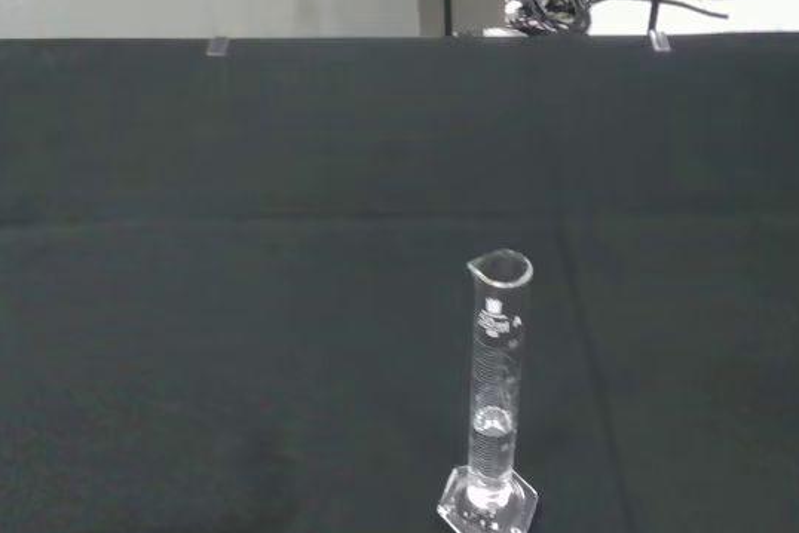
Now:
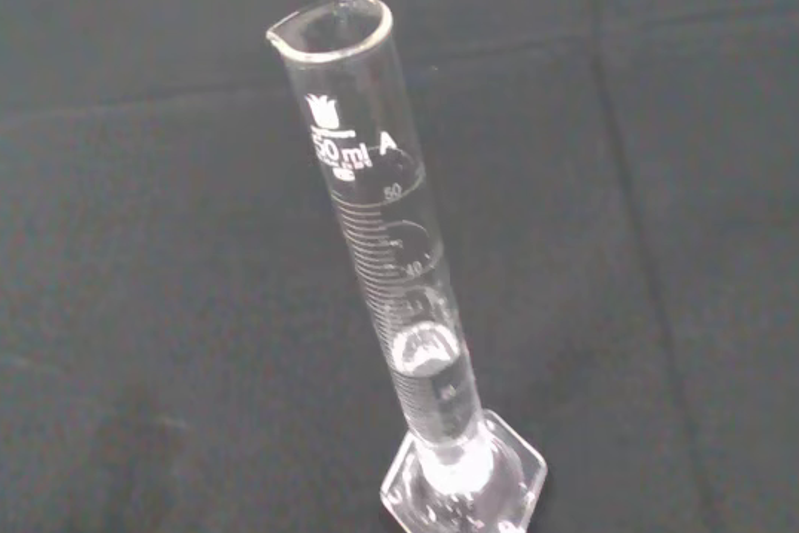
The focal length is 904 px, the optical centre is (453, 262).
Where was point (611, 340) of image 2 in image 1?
[575, 425]
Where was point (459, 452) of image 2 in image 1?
[500, 483]
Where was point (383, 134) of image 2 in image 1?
[517, 317]
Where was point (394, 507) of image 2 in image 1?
[445, 515]
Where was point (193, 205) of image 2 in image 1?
[284, 301]
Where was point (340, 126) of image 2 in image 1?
[499, 313]
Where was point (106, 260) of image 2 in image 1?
[224, 335]
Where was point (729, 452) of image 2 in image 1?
[645, 498]
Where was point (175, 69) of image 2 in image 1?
[255, 191]
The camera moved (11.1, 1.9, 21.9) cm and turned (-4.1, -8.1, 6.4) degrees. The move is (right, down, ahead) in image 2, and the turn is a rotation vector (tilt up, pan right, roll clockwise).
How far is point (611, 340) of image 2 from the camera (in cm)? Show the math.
Same point in image 1: (575, 425)
Lens distortion: small
Corrected for the turn = (575, 425) rotated by (4.1, 8.1, -6.4) degrees = (721, 341)
Shift in x = 721 - 611 = 110 px
Pixels from centre = 721 - 453 = 268 px
Depth = (focal length * move right - pixels from centre * move ahead) / shift = (904 * 11.1 - 268 * 21.9) / 110 = (10034.4 - 5869.2) / 110 = 4165.2 / 110 = 37.9 cm
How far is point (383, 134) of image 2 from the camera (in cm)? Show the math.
Same point in image 1: (517, 317)
Lens distortion: small
Corrected for the turn = (517, 317) rotated by (4.1, 8.1, -6.4) degrees = (649, 238)
Shift in x = 649 - 383 = 266 px
Pixels from centre = 649 - 453 = 196 px
Depth = (focal length * move right - pixels from centre * move ahead) / shift = (904 * 11.1 - 196 * 21.9) / 266 = (10034.4 - 4292.4) / 266 = 5742 / 266 = 21.6 cm
